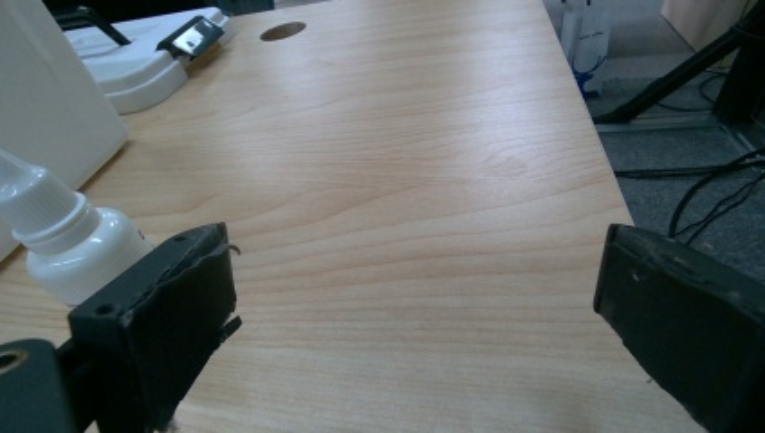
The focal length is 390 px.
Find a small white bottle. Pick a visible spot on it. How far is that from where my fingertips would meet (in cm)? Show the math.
Where the fingertips would meet: pixel (412, 239), depth ≈ 11.2 cm
Small white bottle: pixel (83, 240), depth ≈ 11.9 cm
Forward = object depth - fingertip depth = 11.9 - 11.2 = 0.7 cm
Right of the fingertips ≈ -10.0 cm
Down from the fingertips ≈ 0.1 cm
Distance = sqrt(forward^2 + right^2 + down^2) = sqrt(0.7^2 + (-10.0)^2 + 0.1^2) = 10.0 cm
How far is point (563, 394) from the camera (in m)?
0.109
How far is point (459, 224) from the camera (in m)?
0.163
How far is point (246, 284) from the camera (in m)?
0.162
